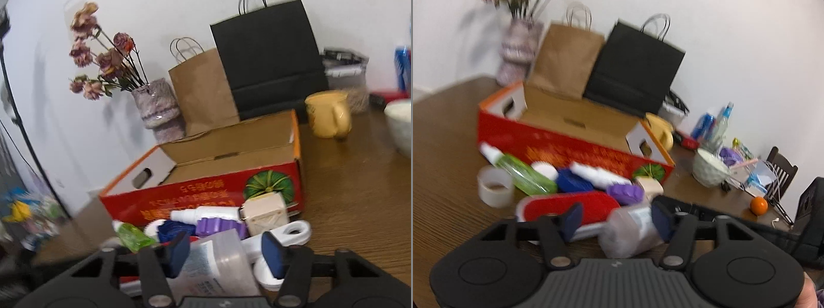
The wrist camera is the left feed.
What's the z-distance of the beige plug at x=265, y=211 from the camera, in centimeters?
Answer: Approximately 22.3 centimeters.
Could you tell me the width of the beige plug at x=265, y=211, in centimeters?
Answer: Approximately 4.6 centimeters.
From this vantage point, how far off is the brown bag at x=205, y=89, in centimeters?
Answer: Approximately 61.9 centimeters.
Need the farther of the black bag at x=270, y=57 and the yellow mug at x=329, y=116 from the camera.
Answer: The black bag.
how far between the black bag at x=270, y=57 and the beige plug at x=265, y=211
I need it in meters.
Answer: Approximately 0.430 meters.
